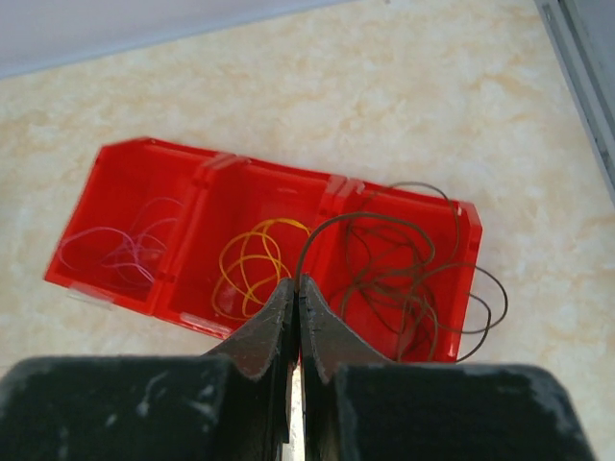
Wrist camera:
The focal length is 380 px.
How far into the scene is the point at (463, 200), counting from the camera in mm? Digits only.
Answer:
383
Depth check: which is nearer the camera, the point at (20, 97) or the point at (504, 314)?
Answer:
point at (504, 314)
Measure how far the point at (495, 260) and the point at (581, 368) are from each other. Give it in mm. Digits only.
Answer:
115
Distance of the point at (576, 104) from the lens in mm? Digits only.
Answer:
396
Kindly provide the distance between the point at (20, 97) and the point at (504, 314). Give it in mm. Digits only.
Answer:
659
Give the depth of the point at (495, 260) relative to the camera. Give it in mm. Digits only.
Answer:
362
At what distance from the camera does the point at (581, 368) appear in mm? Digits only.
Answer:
326
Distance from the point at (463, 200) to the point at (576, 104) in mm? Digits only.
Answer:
164
